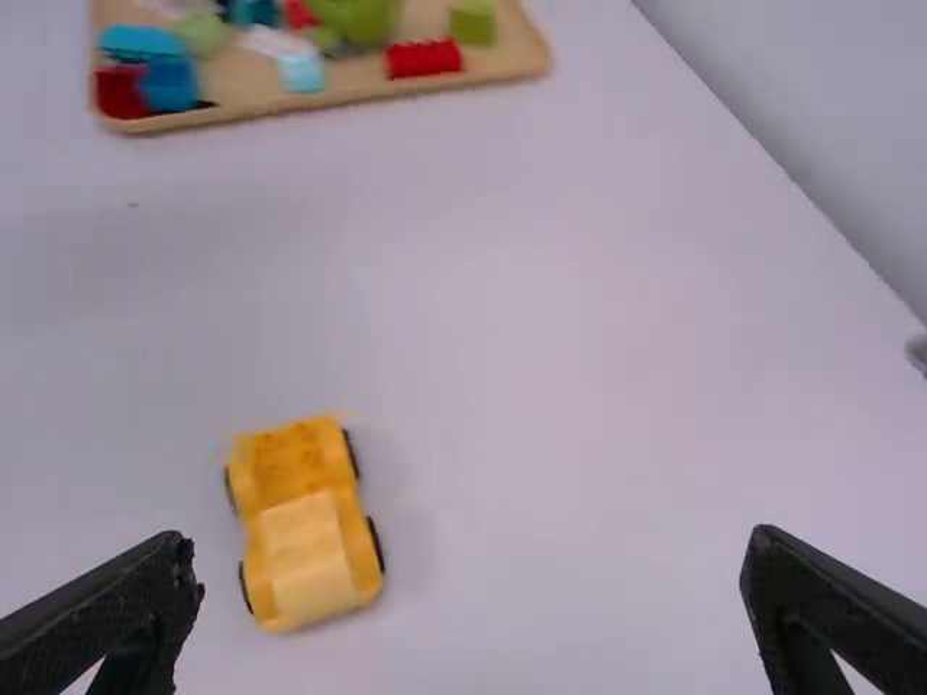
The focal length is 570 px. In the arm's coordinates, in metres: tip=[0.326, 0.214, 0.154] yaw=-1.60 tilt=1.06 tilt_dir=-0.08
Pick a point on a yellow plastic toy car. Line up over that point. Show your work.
Yellow plastic toy car: pixel (310, 568)
Spot straight below the gripper: (431, 675)
Offset right in the picture: about -0.053 m
Offset up in the picture: about 0.035 m
Picture right, in the arm's axes = (cos(yaw), sin(yaw)) = (cos(-1.60), sin(-1.60)) = (-0.029, -1.000)
Picture up, in the arm's axes = (-sin(yaw), cos(yaw)) = (1.000, -0.029)
Move = offset right * picture right + offset up * picture up = -0.053 * (-0.029, -1.000) + 0.035 * (1.000, -0.029) = (0.037, 0.052) m
New position = tip + move = (0.326, 0.214) + (0.037, 0.052) = (0.363, 0.266) m
Length of the move = sqrt(0.037^2 + 0.052^2) = 0.064 m
Lined up before moving (within 0.02 m)? 0.064 >= 0.02, so no
